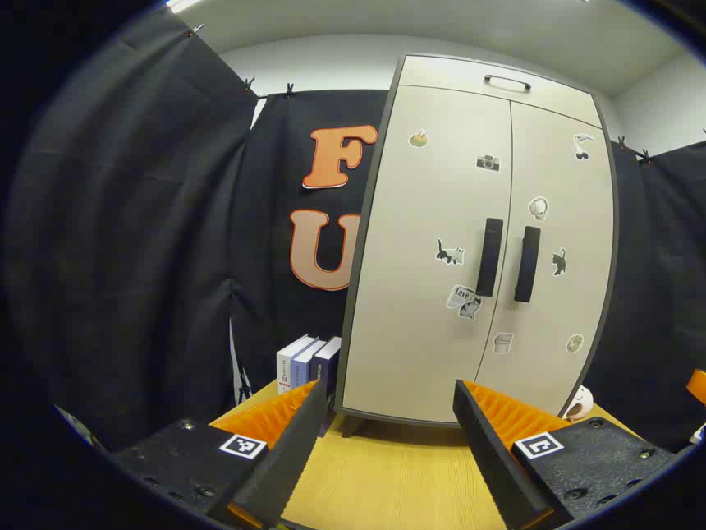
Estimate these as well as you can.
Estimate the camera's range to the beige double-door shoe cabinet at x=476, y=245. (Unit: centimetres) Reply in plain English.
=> Seen from the camera, the beige double-door shoe cabinet at x=476, y=245 lies at a depth of 40.9 cm.
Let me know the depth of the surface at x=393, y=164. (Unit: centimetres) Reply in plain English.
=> From the lens, the surface at x=393, y=164 is about 44.9 cm away.
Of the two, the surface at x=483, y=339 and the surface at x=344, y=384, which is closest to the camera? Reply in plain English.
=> The nearer to the camera, of the surface at x=483, y=339 and the surface at x=344, y=384, is the surface at x=483, y=339.
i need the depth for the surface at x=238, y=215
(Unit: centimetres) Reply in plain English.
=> The camera sees the surface at x=238, y=215 at a depth of 97.3 cm.
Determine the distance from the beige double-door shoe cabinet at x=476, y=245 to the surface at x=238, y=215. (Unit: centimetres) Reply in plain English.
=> As the crow flies, the beige double-door shoe cabinet at x=476, y=245 to the surface at x=238, y=215 is 89.8 cm.
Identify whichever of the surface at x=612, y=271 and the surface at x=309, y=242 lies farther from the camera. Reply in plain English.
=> Measured from the camera, the farther of the surface at x=612, y=271 and the surface at x=309, y=242 is the surface at x=309, y=242.
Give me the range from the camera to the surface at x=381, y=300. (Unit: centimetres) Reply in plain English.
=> The distance from the camera to the surface at x=381, y=300 is 46.4 cm.
